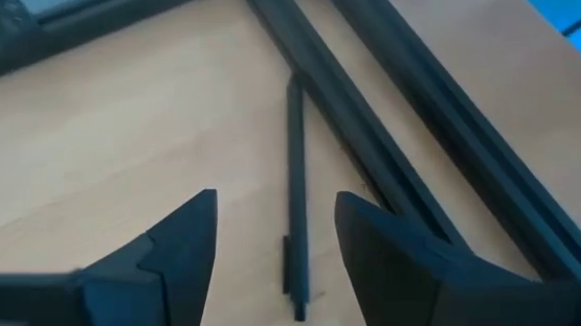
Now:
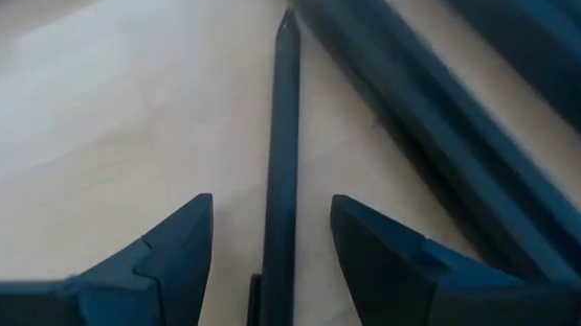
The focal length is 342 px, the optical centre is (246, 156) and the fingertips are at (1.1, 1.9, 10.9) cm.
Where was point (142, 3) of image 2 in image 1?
[189, 57]
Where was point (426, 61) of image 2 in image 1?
[369, 116]
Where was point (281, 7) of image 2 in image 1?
[285, 69]
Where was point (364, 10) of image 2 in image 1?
[335, 80]
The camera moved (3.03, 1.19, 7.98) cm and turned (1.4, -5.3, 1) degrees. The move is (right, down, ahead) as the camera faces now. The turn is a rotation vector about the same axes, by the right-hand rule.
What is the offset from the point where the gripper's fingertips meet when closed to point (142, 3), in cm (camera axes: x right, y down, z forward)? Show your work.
In image 1: (189, 57)
Lens distortion: small
Corrected for the turn = (189, 57) rotated by (-1.4, 5.3, -1) degrees = (220, 68)
Shift in x = 220 - 142 = 78 px
Pixels from centre = 220 - 246 = -26 px
Depth = (focal length * move right - pixels from centre * move ahead) / shift = (342 * 3.03 - (-26) * 7.98) / 78 = (1036.26 - (-207.48)) / 78 = 1243.74 / 78 = 15.9 cm
Right of the camera = (x - centre x) * depth / focal length = (142 - 246) * 15.9 / 342 = -4.8 cm
Down from the camera = (y - centre y) * depth / focal length = (3 - 156) * 15.9 / 342 = -7.1 cm
From the fingertips = (right, down, depth) - fingertips = (-4.8, -7.1, 15.9) - (1.1, 1.9, 10.9) = (-5.9, -9.0, 5.0) cm
Between the fingers? no
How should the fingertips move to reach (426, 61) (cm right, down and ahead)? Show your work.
In image 1: (369, 116)
Lens distortion: small
Corrected for the turn = (369, 116) rotated by (-1.4, 5.3, -1) degrees = (405, 121)
Shift in y = 121 - 61 = 60 px
Pixels from centre = 121 - 156 = -35 px
Depth = (focal length * move down - pixels from centre * move ahead) / shift = (342 * 1.19 - (-35) * 7.98) / 60 = (406.98 - (-279.3)) / 60 = 686.28 / 60 = 11.4 cm
Right of the camera = (x - centre x) * depth / focal length = (426 - 246) * 11.4 / 342 = 6.0 cm
Down from the camera = (y - centre y) * depth / focal length = (61 - 156) * 11.4 / 342 = -3.2 cm
From the fingertips = (right, down, depth) - fingertips = (6.0, -3.2, 11.4) - (1.1, 1.9, 10.9) = (4.9, -5.1, 0.5) cm
Between the fingers? no
